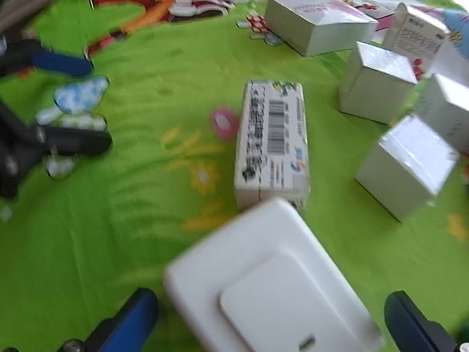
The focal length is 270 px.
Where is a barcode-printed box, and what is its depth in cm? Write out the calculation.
Position in the image: (272, 166)
Endpoints: (237, 145), (306, 145)
Apparent size = 306 - 237 = 69 px
Actual size ≈ 3.3 cm
Distance = focal length × actual size / apparent size = 270 × 3.3 / 69 = 12.9 cm
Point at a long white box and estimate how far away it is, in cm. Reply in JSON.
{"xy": [316, 24], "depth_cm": 17.7}
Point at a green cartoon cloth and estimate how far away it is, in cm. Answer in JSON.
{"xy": [158, 176], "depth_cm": 13.9}
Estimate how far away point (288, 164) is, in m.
0.121
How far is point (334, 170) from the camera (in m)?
0.154
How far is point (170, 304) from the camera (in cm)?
11.2
